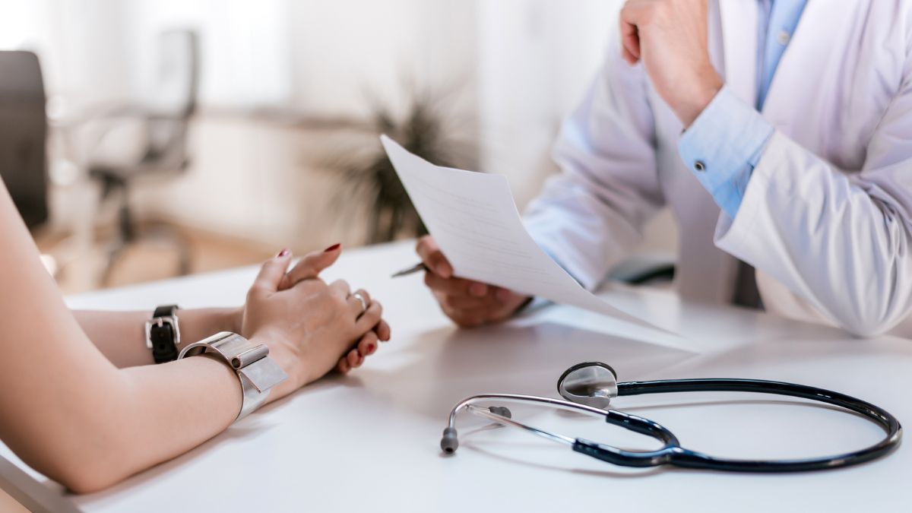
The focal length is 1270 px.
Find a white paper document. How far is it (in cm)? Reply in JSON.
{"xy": [487, 234], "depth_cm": 112.0}
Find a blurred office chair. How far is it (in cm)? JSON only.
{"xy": [155, 144], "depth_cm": 410.2}
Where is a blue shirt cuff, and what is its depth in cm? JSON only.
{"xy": [725, 148], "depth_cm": 120.2}
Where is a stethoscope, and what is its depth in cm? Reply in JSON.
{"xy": [605, 387], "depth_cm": 103.0}
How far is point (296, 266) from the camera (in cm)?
117.1
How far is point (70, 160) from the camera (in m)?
4.00
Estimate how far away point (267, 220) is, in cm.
450.1
